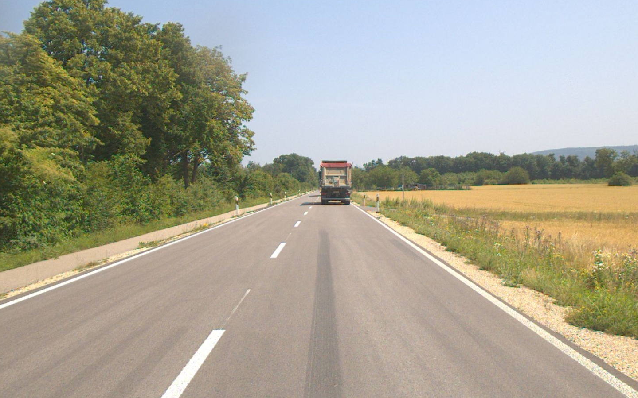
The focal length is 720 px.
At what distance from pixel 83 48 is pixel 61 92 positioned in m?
6.60

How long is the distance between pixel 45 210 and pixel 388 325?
712 inches

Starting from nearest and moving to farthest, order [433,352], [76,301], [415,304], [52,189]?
1. [433,352]
2. [415,304]
3. [76,301]
4. [52,189]

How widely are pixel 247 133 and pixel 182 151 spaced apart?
44.5ft

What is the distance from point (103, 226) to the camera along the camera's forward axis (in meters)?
28.3

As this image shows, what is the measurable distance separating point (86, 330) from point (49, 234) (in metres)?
15.8

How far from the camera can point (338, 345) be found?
7.01 meters

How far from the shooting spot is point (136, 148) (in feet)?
142

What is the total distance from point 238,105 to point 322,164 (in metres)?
18.2

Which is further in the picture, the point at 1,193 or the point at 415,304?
the point at 1,193

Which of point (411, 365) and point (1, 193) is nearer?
point (411, 365)

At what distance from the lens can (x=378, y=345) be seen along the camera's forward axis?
7.03 metres

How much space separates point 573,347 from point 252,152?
70.3 m

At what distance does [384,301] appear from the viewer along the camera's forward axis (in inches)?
378

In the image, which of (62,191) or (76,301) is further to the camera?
(62,191)

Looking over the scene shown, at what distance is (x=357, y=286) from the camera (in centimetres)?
1125

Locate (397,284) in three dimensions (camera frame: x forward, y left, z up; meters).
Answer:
(11.36, -1.25, -1.30)

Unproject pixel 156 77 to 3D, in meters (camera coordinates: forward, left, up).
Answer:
(43.48, 9.78, 7.00)

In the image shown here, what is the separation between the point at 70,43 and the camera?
3954 centimetres

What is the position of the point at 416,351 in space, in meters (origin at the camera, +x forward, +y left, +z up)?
(6.77, -0.92, -1.37)

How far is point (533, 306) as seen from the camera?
9.65 meters

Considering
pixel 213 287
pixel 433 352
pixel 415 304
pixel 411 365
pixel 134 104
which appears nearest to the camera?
pixel 411 365

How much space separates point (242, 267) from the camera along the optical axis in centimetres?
1398
